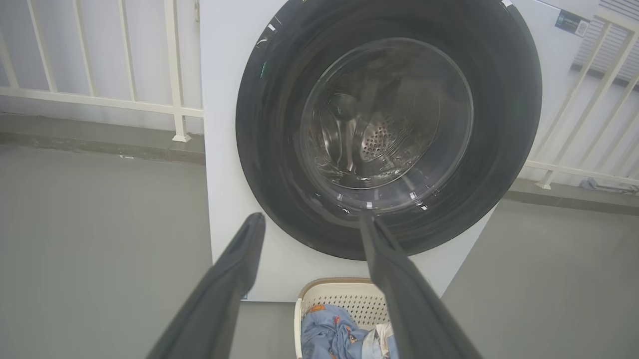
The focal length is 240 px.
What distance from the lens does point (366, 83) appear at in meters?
0.409

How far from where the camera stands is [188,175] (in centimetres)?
114.3

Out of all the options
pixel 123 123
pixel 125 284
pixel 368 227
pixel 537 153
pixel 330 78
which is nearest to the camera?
pixel 368 227

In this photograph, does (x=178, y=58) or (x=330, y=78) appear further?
(x=178, y=58)

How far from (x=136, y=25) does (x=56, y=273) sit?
1067 millimetres

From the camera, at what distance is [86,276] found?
0.610 metres

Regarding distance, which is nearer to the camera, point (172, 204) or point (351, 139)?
point (351, 139)

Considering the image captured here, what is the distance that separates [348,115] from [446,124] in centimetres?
18.0

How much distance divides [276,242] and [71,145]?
1324mm

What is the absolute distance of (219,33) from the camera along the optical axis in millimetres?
331

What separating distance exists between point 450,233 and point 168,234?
0.811 m

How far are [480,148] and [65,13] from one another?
164.2 cm

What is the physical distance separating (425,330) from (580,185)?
2.453m

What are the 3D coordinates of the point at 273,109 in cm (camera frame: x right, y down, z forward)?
(-7.0, -12.5, 37.0)

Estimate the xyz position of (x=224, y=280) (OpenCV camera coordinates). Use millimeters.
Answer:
(-28, 26, 72)

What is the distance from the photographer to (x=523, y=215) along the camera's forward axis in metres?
1.353

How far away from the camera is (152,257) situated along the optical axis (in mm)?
698

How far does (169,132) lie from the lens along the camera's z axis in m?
1.351

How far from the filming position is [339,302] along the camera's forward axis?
0.585 meters

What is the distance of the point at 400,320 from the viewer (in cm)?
6.6

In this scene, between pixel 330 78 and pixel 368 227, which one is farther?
pixel 330 78

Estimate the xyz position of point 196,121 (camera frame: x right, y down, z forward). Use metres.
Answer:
(-0.666, -0.386, 1.310)

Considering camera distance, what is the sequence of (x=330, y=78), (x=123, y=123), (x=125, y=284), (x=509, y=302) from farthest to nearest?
(x=123, y=123) → (x=509, y=302) → (x=125, y=284) → (x=330, y=78)
